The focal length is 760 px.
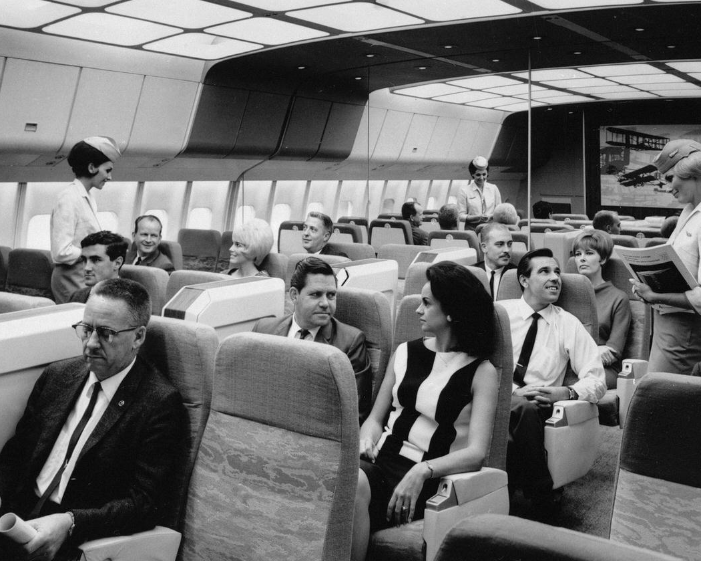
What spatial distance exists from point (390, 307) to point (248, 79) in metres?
8.59

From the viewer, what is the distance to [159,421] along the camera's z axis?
2.35 metres

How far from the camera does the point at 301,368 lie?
7.11ft

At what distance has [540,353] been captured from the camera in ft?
13.1

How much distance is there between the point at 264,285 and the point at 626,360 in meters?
2.02

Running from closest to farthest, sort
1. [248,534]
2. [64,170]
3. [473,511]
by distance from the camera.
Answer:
[248,534], [473,511], [64,170]

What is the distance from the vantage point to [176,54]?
10.2 meters

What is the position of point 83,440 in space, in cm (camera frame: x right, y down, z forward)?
(-86, 52, 247)

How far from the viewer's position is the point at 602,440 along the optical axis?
5.23 metres

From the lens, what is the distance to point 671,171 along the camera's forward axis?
3.67m

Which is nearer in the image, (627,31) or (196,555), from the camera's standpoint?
(196,555)

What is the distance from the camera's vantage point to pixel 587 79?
11.7 metres

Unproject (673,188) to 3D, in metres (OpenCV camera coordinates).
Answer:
(1.57, -0.45, 3.63)

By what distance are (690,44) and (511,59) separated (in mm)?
2349

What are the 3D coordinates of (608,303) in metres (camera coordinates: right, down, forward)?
(1.64, 0.15, 4.73)

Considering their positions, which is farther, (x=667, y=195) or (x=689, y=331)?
(x=667, y=195)

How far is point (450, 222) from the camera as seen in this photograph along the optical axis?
9.14 m

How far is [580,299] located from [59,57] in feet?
23.5

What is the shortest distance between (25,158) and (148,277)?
18.5 feet

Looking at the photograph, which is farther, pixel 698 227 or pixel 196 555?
pixel 698 227

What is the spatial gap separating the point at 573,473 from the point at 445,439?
1051mm

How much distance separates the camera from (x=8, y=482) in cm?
239

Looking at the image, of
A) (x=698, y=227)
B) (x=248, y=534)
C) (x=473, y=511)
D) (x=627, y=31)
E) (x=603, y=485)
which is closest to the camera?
(x=248, y=534)
